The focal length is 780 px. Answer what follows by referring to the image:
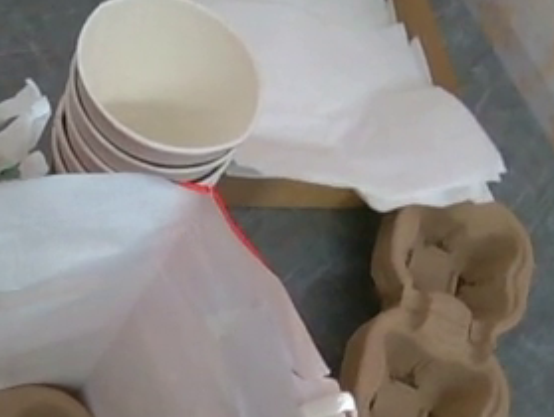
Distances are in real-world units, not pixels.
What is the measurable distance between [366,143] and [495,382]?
0.189m

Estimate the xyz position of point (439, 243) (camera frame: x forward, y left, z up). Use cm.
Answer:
(57.5, -11.6, -2.6)

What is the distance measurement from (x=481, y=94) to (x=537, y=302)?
201 mm

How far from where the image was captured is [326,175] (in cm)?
52.0

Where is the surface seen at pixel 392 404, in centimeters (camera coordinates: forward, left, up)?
(50.6, -7.4, -12.7)

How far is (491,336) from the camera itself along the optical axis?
1.696 feet

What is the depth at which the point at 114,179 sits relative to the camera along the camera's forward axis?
0.211 m

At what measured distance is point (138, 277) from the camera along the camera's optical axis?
26.6 centimetres

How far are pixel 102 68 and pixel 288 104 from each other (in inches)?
8.97

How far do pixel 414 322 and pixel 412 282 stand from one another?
26 mm

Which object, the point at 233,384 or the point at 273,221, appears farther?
the point at 273,221

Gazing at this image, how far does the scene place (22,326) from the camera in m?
0.268

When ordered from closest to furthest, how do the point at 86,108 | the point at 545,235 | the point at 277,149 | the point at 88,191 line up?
the point at 88,191, the point at 86,108, the point at 277,149, the point at 545,235

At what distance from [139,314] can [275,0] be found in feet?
1.305

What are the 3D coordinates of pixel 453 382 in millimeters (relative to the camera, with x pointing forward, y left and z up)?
(513, -114, -114)

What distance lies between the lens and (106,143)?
347 mm

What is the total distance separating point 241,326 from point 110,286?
5.5 cm

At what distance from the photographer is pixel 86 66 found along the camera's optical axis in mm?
356

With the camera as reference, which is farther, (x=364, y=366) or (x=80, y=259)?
(x=364, y=366)

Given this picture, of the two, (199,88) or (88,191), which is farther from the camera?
(199,88)

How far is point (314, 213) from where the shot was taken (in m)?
0.585

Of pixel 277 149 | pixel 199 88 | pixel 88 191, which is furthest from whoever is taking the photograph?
pixel 277 149

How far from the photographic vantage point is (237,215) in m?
0.556
